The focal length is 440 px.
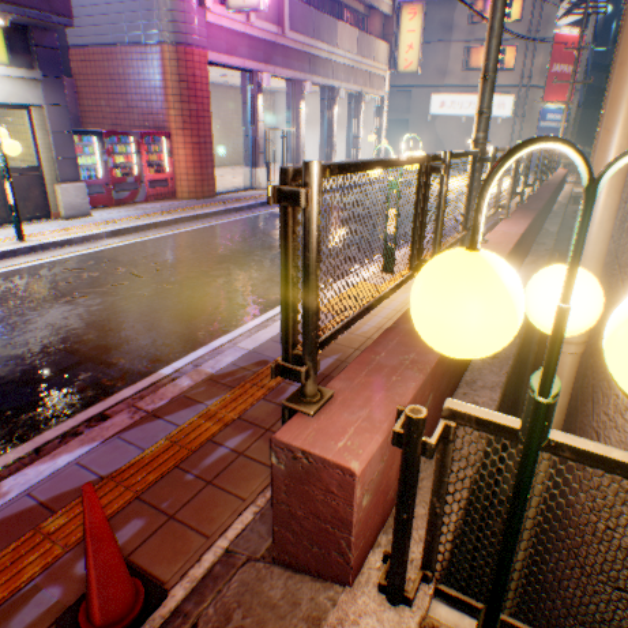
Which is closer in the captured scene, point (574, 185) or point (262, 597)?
point (262, 597)

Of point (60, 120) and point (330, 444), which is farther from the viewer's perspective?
point (60, 120)

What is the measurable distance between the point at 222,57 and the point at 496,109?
2373cm

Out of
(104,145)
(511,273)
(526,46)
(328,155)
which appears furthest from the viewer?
(526,46)

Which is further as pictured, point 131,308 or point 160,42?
point 160,42

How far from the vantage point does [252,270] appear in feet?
28.3

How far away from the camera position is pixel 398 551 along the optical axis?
2082mm

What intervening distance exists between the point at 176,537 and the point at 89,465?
106 cm

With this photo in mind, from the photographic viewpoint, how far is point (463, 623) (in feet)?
7.48

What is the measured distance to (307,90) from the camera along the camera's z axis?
1795 centimetres

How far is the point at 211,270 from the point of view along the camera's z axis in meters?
8.59

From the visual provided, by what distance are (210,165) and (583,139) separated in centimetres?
7616

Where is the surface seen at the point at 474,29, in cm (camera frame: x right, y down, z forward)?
(1151, -2038, 2937)

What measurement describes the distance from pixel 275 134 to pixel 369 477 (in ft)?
97.6

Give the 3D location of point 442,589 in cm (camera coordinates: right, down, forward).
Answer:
(68, 145, 231)

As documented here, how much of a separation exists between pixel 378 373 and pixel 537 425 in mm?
1505

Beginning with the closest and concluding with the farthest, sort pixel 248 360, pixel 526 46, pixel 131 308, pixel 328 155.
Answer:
pixel 248 360
pixel 131 308
pixel 328 155
pixel 526 46

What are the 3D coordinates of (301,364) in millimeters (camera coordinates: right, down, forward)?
(-61, 285, 2538)

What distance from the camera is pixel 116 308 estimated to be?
683 cm

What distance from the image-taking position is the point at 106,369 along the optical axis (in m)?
5.21

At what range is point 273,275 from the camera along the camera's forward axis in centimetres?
835

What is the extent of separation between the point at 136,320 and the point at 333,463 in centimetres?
509

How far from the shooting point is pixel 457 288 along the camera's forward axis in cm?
95
